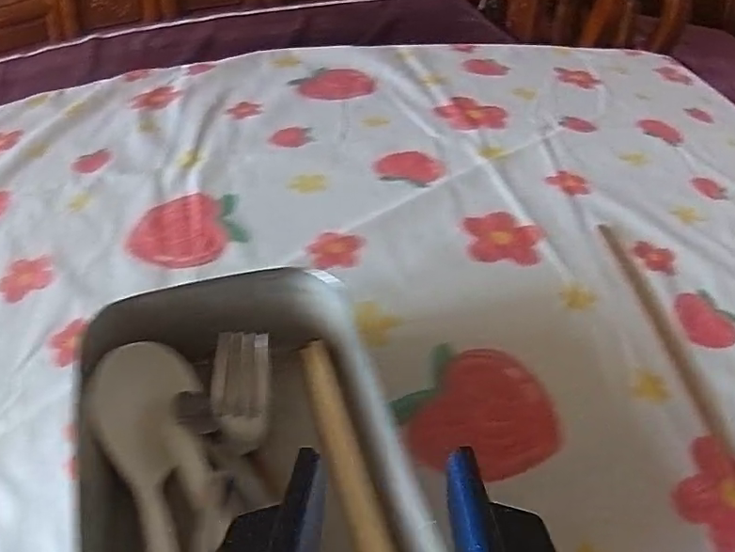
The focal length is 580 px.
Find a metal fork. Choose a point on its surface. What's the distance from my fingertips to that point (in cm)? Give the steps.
Where the fingertips would meet: at (386, 472), depth ≈ 13.1 cm
Metal fork: at (239, 370), depth ≈ 26.5 cm
Ahead = object depth − fingertip depth = 26.5 − 13.1 = 13.4 cm
Right of the fingertips ≈ -6.9 cm
Down from the fingertips ≈ -1.2 cm
Straight-line distance = √(ahead² + right² + down²) = √(13.4² + (-6.9)² + (-1.2)²) = 15.1 cm
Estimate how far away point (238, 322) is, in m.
0.277
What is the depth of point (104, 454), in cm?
22.3
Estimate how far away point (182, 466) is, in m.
0.237
